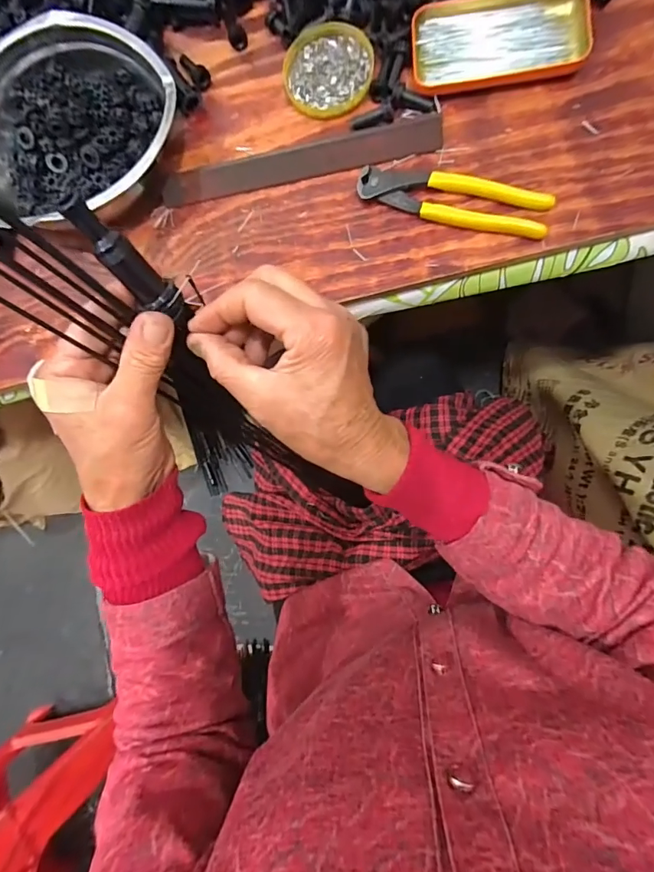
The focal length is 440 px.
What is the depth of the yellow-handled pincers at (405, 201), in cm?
38.1
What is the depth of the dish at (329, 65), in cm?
41.2
